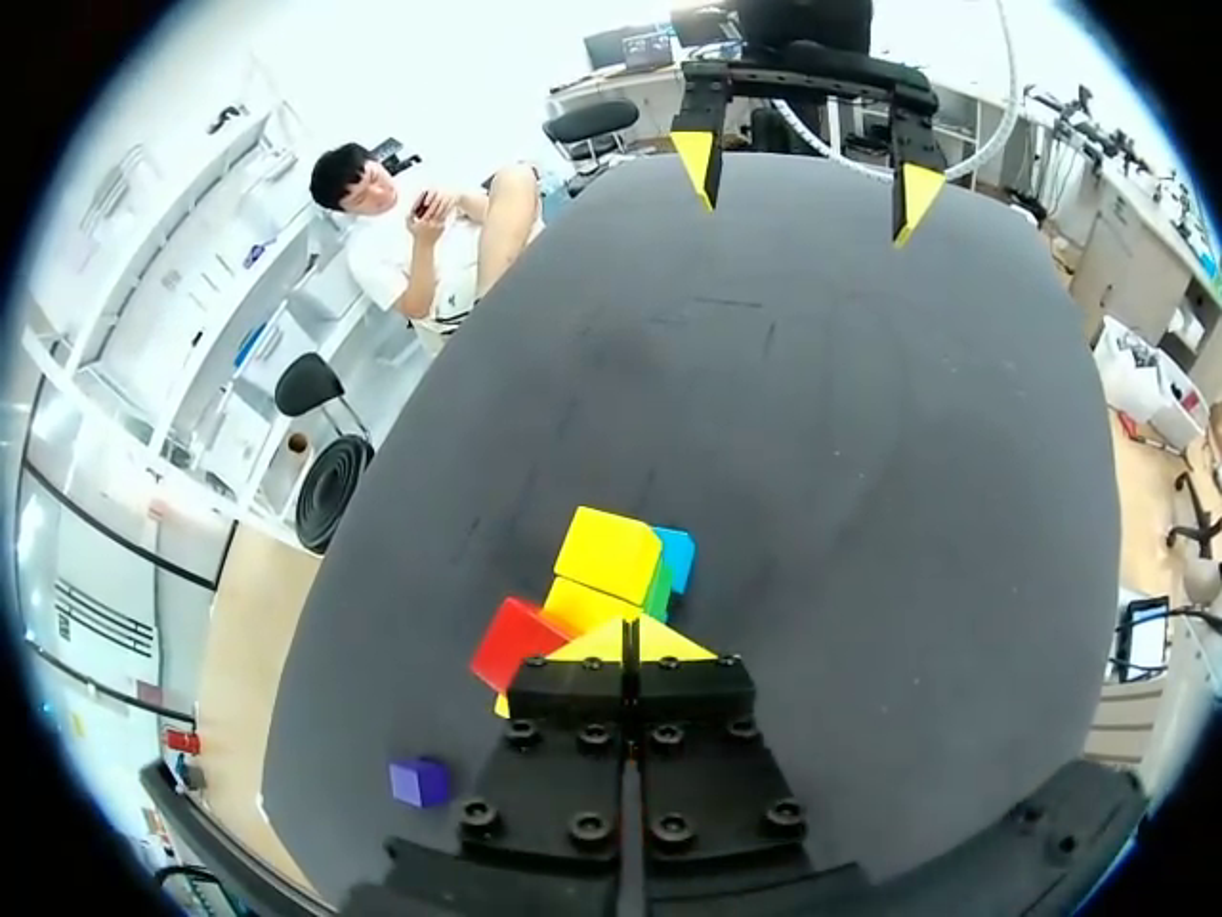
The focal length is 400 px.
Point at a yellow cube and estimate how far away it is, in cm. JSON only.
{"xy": [608, 554], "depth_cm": 15.3}
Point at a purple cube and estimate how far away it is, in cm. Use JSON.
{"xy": [417, 782], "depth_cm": 17.7}
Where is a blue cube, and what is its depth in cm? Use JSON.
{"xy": [676, 543], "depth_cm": 20.9}
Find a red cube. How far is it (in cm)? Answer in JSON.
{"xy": [520, 635], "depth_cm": 11.8}
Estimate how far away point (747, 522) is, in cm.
23.1
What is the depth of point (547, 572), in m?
0.255
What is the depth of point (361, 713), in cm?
24.0
